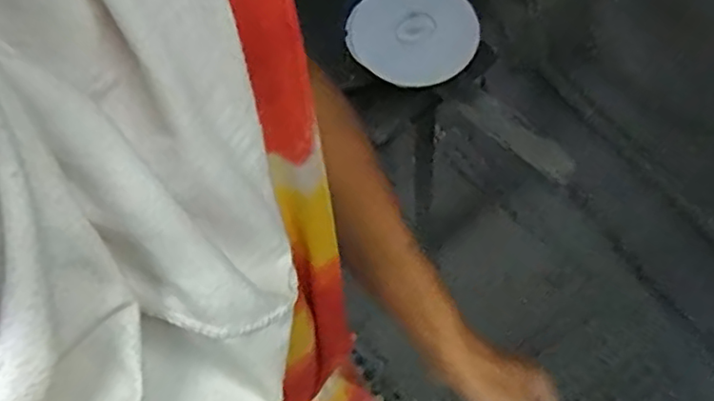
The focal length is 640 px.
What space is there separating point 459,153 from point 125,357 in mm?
1697

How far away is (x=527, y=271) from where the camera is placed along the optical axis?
168.5cm

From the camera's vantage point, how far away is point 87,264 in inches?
7.11

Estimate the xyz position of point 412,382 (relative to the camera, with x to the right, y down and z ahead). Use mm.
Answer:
(121, 395, 1374)

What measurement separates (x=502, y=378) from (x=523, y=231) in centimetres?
128.5

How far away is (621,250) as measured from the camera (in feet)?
5.000

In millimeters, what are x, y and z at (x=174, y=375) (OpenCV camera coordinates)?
(-68, 65, 240)

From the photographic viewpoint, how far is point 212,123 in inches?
8.66

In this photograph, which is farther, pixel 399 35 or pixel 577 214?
pixel 577 214

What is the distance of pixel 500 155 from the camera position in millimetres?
1729

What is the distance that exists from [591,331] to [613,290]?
114 mm

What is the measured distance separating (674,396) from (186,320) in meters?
1.440

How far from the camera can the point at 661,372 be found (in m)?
1.410

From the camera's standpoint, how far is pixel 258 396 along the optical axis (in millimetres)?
257

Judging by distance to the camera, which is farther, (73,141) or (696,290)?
(696,290)

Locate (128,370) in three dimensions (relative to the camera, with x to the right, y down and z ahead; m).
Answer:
(-0.070, 0.052, 0.199)

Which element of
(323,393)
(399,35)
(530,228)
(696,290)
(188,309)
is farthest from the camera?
(530,228)

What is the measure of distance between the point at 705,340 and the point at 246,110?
1413 mm

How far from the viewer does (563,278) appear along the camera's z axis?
5.331ft

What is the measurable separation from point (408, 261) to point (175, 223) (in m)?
0.296

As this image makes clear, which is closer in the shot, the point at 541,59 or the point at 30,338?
the point at 30,338

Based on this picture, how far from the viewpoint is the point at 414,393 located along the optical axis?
53.50 inches

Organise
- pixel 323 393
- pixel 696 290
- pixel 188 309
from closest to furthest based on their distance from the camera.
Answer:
pixel 188 309 < pixel 323 393 < pixel 696 290
